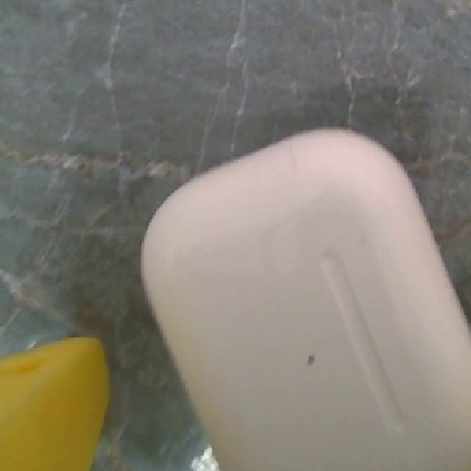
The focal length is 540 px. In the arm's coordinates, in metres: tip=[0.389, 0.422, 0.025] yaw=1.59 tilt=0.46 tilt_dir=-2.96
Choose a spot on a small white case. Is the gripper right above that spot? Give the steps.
Small white case: pixel (301, 296)
Where the gripper would land: (311, 362)
Offset right in the image ≈ 0.000 m
Offset up in the image ≈ 0.016 m
Image right, in the arm's axes = (cos(yaw), sin(yaw)) = (cos(1.59), sin(1.59)) = (-0.019, 1.000)
Image up, in the arm's axes = (-sin(yaw), cos(yaw)) = (-1.000, -0.019)
Move = offset right × image right + offset up × image up = 0.000 × (-0.019, 1.000) + 0.016 × (-1.000, -0.019) = (-0.016, 0.000) m
New position = tip + move = (0.389, 0.422) + (-0.016, 0.000) = (0.373, 0.422) m
Length of the move = √((-0.016)² + 0.000²) = 0.016 m
Lined up (within 0.02 m)? 0.016 < 0.02, so yes
